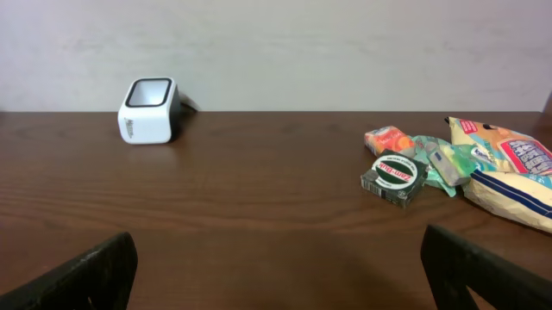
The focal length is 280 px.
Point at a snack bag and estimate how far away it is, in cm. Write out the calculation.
Pixel: (385, 138)
Opposite edges: (364, 140), (412, 141)
Size in pixels = √((412 − 364)² + (141 − 140)²) = 48 px
Real size ≈ 7.4 cm
Distance = focal length × real size ÷ size in pixels = 280 × 7.4 ÷ 48 = 43.2 cm
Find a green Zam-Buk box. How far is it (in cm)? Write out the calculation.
Pixel: (395, 176)
Opposite edges: (372, 166), (420, 188)
Size in pixels = √((420 − 372)² + (188 − 166)²) = 53 px
Real size ≈ 6.5 cm
Distance = focal length × real size ÷ size in pixels = 280 × 6.5 ÷ 53 = 34.3 cm
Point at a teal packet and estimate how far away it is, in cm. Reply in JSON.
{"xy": [428, 143], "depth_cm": 42.4}
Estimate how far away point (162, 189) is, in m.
0.391
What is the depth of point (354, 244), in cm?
30.2
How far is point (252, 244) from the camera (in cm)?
30.6
